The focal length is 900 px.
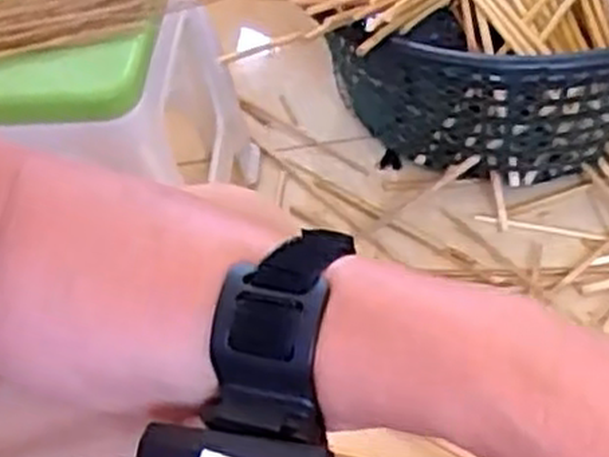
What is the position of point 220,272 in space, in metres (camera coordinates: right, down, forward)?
(-0.029, 0.015, 0.311)

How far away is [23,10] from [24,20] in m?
0.011

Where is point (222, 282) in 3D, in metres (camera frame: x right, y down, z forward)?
(-0.028, 0.018, 0.309)

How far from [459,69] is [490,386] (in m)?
0.610

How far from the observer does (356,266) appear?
304mm

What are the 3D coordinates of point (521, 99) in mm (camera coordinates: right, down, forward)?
(210, -126, 868)

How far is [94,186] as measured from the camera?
335mm

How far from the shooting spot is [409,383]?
10.81 inches

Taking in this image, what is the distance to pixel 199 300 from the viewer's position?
0.310 m

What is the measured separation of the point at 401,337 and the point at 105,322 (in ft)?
0.346

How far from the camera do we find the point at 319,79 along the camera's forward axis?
109.4 cm

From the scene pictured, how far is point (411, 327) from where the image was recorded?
0.904 feet

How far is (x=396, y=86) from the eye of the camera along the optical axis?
924 mm

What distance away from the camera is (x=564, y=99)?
2.880 feet

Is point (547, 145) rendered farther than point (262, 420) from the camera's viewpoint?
Yes

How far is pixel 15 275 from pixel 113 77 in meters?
0.398

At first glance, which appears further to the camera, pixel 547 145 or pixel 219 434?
pixel 547 145

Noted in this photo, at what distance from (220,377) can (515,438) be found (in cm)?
9.7

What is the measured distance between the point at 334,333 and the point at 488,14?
817mm

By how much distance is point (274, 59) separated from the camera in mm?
1124

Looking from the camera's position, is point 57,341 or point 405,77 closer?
point 57,341
